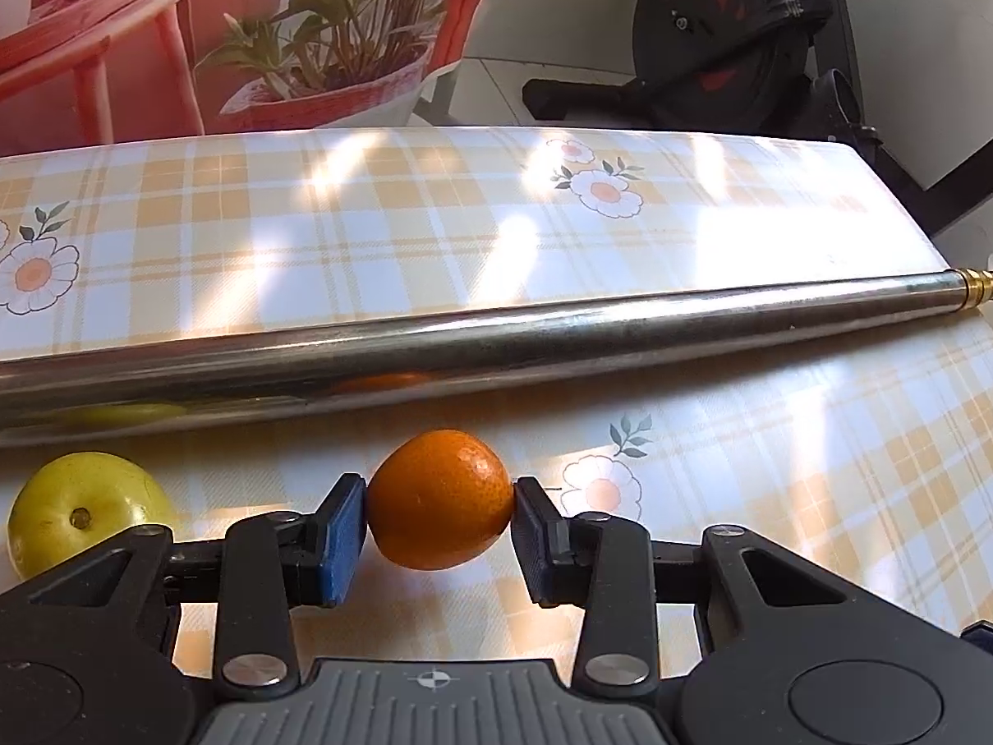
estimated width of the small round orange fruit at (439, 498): 34mm
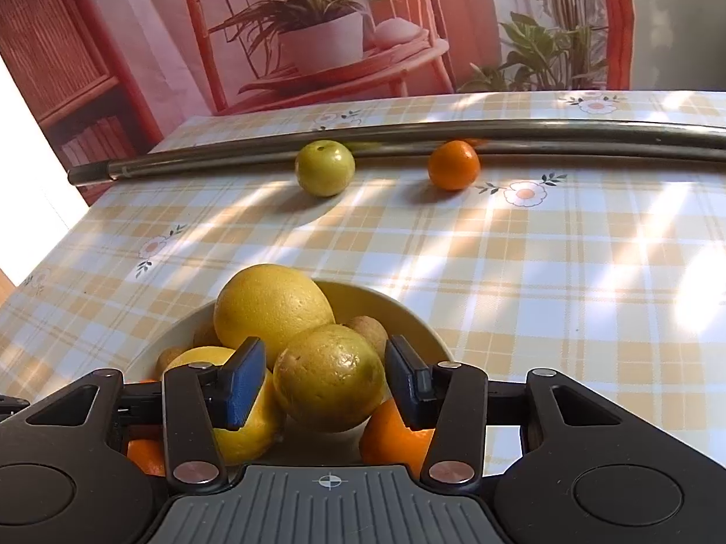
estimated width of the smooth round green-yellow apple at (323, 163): 46mm
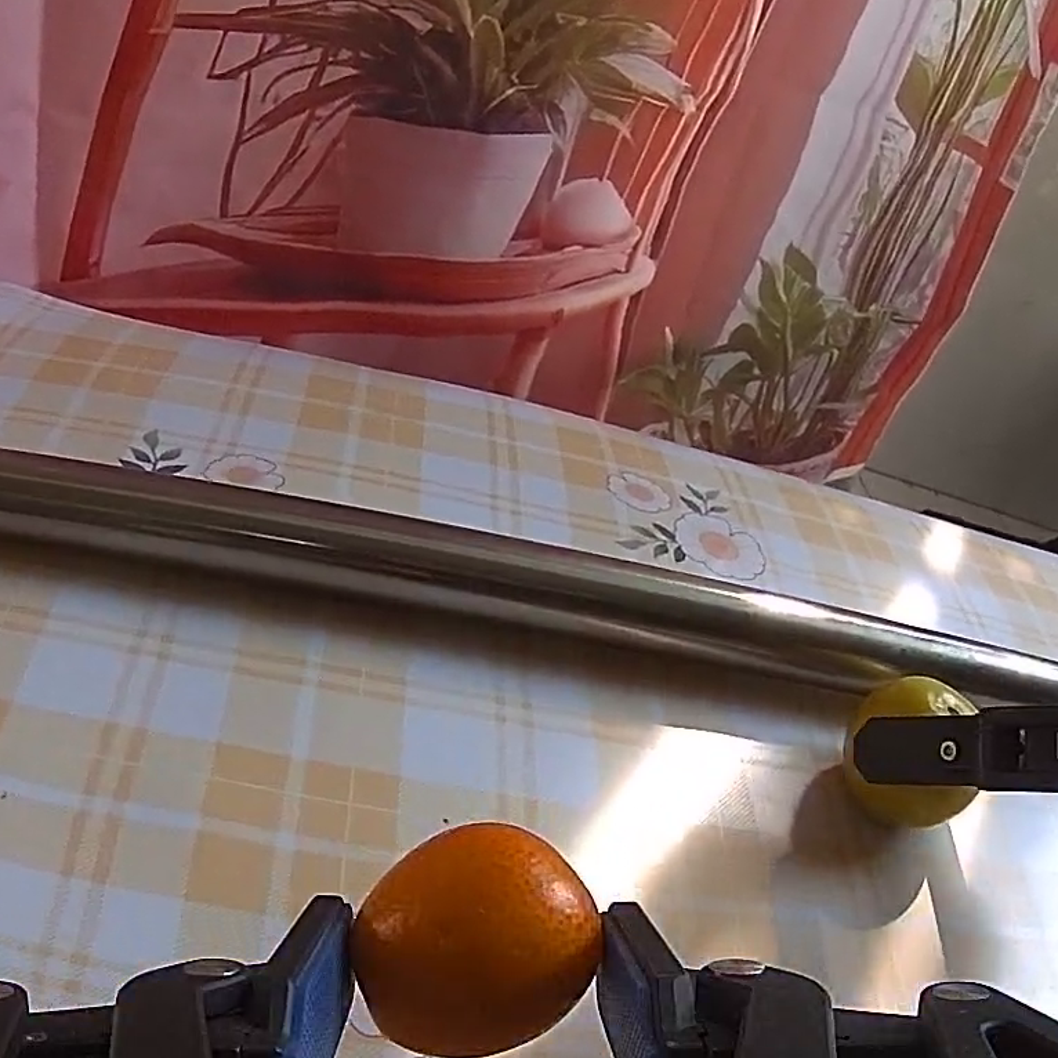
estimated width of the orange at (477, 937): 34mm
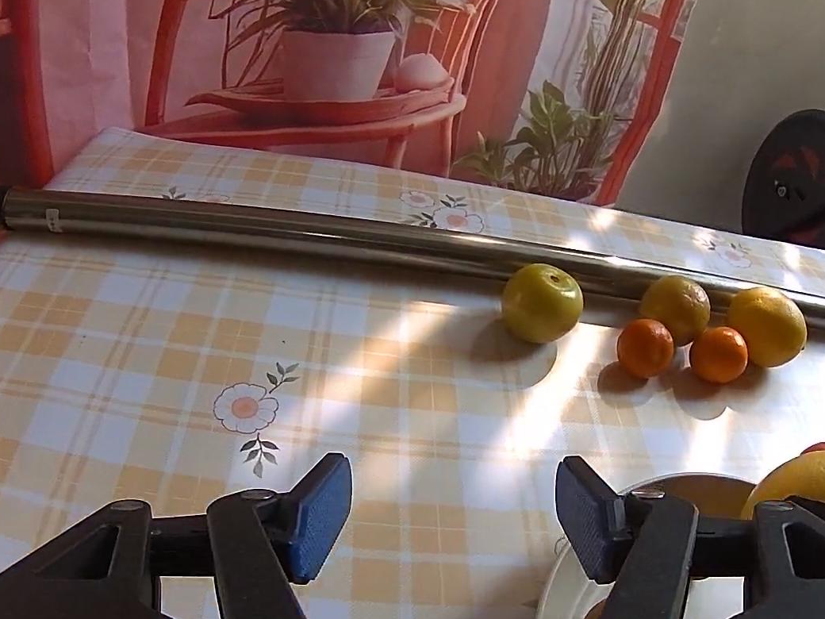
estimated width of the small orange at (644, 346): 35mm
